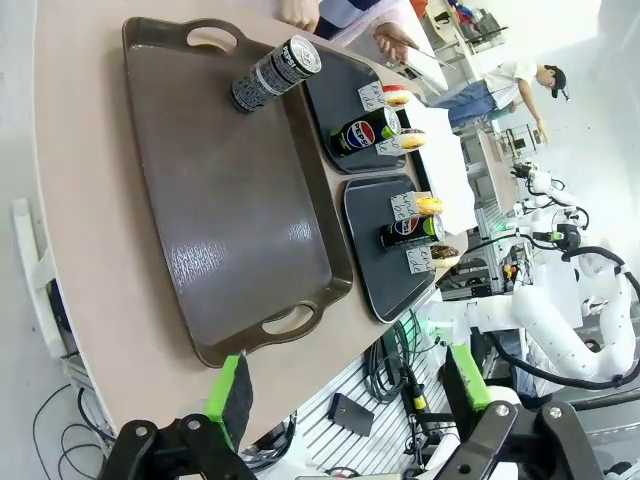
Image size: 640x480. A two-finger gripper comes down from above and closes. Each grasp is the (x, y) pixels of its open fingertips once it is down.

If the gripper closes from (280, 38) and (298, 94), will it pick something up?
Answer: Yes

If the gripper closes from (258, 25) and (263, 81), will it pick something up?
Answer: No

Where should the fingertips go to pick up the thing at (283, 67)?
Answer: [[270, 41], [304, 90]]

